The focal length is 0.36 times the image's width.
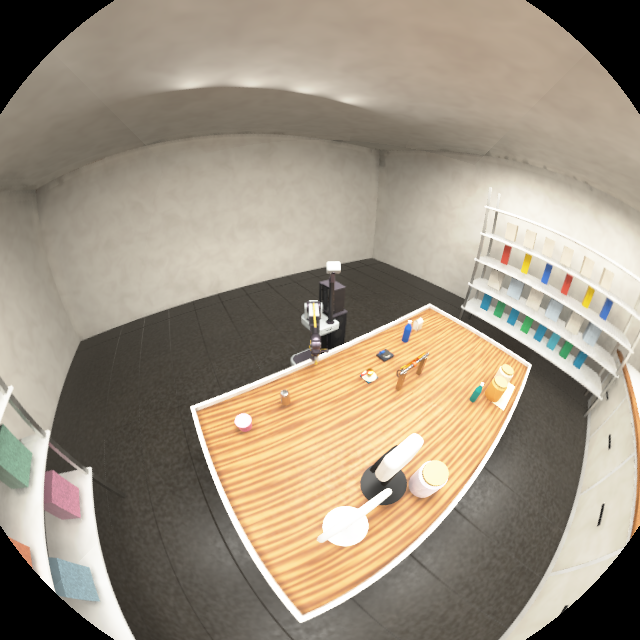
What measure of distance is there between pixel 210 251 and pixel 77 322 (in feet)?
11.753

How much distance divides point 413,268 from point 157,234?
6336 mm

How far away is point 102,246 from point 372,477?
5.383 m

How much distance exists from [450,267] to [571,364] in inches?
144.35

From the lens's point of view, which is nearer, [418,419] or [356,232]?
[418,419]

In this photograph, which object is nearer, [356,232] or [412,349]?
[412,349]

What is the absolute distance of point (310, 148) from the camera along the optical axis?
4.346 metres

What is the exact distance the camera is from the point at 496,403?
1.444 metres

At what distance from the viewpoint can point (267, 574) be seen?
0.569m

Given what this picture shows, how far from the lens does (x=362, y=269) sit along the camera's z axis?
6212mm

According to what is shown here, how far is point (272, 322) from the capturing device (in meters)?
3.909

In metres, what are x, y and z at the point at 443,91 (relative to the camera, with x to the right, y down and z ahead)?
(1.293, -2.393, 1.273)

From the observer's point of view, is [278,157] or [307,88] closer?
[307,88]

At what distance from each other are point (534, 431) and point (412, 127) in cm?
503.6

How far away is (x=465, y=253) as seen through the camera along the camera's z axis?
4.502 meters

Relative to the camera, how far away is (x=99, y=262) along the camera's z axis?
2925 millimetres

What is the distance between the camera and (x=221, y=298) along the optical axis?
15.342 ft

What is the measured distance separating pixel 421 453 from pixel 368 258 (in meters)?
6.641

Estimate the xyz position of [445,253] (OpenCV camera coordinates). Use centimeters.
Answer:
(313.3, -166.0, 497.1)

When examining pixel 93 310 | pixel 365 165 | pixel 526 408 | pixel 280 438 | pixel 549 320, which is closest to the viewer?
pixel 280 438

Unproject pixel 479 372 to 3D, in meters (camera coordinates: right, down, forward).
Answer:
(1.515, 0.499, 1.773)

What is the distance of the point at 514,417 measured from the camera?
2.053 meters

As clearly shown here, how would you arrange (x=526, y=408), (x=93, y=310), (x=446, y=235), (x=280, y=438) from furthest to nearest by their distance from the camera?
(x=446, y=235) → (x=93, y=310) → (x=526, y=408) → (x=280, y=438)
